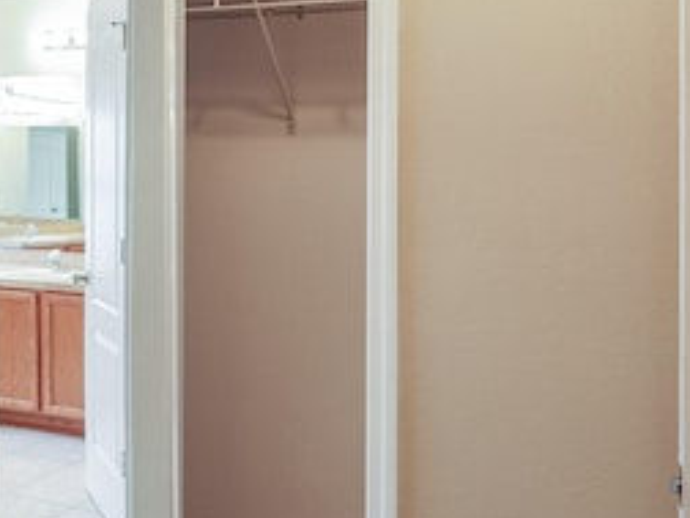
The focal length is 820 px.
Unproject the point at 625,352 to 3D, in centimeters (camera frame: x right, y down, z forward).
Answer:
(45, 15, 136)

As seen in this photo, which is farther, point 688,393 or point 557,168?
point 557,168

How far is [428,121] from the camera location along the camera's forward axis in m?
1.45

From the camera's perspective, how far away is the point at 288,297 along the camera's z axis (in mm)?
2221

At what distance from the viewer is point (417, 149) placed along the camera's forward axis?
145 cm

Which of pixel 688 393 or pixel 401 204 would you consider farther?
pixel 401 204

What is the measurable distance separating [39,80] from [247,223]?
2.97 ft

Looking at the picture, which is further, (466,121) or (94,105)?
(94,105)

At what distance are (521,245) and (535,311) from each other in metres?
0.11

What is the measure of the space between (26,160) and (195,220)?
1.70 feet

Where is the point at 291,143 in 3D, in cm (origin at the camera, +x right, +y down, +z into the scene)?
(-15, -30, 220)

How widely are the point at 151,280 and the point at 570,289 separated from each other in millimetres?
872

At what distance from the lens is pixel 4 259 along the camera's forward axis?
201cm

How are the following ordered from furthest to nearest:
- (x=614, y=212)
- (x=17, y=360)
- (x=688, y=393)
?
(x=17, y=360) > (x=614, y=212) > (x=688, y=393)

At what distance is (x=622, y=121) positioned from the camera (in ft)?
4.48

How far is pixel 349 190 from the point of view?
7.11 ft

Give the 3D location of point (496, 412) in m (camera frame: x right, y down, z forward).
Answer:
(0.26, 0.26, 1.41)

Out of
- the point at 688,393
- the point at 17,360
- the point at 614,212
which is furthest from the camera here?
the point at 17,360

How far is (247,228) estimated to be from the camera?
2.24 m

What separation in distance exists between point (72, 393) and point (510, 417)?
4.05ft

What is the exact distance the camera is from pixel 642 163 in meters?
1.36

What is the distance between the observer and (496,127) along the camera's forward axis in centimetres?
142

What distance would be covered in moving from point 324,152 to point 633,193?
986 mm
